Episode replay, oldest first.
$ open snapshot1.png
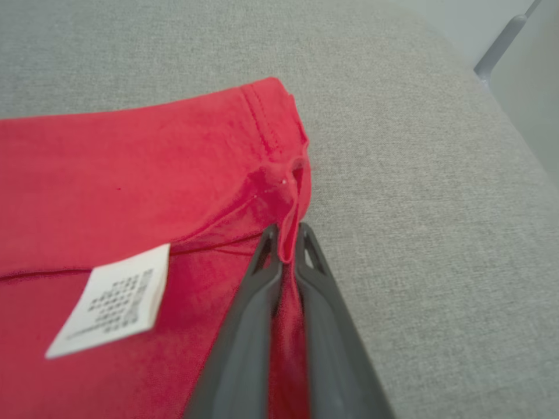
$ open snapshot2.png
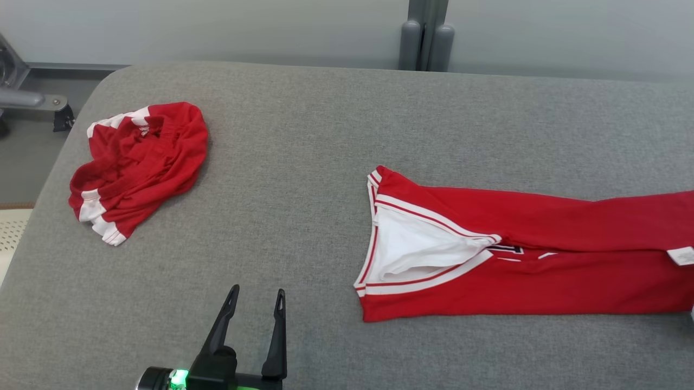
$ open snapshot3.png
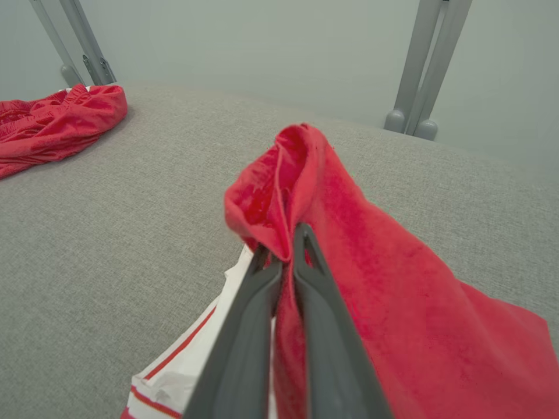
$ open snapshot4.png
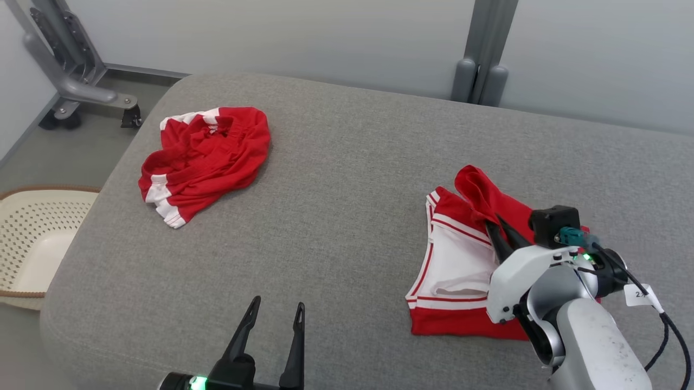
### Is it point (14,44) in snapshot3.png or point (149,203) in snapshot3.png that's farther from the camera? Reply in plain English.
I'd go with point (14,44) in snapshot3.png.

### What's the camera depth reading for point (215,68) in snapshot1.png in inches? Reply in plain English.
I'd estimate 7.4 inches.

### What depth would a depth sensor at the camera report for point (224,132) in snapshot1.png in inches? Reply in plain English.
Roughly 6.1 inches from the viewpoint.

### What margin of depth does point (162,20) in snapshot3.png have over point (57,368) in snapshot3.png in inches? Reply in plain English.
22.5 inches behind.

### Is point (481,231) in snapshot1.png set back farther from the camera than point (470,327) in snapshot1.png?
Yes

